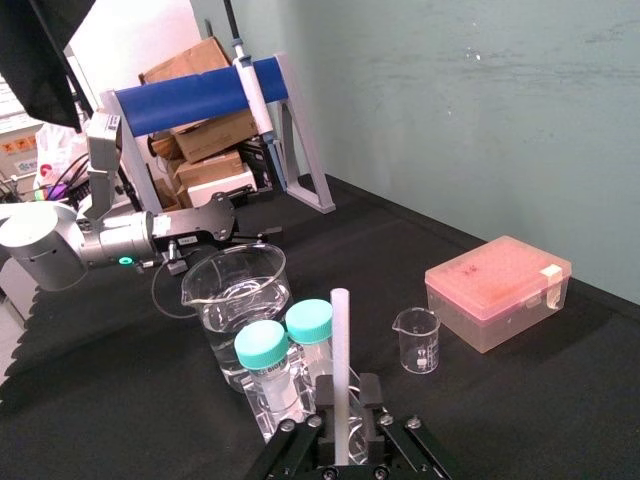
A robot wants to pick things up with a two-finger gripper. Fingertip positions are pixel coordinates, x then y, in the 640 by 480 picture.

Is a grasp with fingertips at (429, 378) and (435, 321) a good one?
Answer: Yes

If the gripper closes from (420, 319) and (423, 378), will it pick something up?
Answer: Yes

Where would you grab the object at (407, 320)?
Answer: [[384, 347], [452, 345]]

